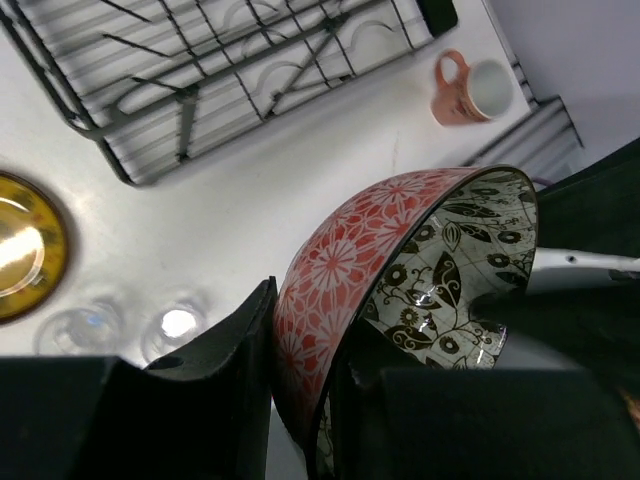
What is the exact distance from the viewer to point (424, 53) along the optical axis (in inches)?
20.22

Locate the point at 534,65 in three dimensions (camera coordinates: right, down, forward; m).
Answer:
(0.327, -0.268, 0.586)

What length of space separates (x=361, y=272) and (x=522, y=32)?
64.7cm

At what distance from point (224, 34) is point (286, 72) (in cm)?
7.5

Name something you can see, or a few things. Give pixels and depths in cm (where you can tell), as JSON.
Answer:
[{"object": "rack", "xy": [201, 90]}, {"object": "wall", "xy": [590, 60], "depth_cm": 52.5}]

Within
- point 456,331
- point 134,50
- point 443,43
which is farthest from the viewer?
point 443,43

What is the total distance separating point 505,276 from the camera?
0.160 meters

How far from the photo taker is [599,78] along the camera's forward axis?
0.531 m

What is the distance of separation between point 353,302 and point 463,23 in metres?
0.581

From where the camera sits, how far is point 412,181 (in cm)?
11.1

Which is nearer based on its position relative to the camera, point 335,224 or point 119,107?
point 335,224

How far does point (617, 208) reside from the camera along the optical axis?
0.452 feet

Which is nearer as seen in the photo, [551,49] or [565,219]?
[565,219]

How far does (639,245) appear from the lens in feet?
0.477

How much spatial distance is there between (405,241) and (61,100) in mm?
181

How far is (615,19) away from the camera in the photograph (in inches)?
18.70

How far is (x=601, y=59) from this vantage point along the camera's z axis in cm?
51.4

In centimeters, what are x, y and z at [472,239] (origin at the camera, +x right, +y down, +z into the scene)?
(6.2, -0.1, 15.8)
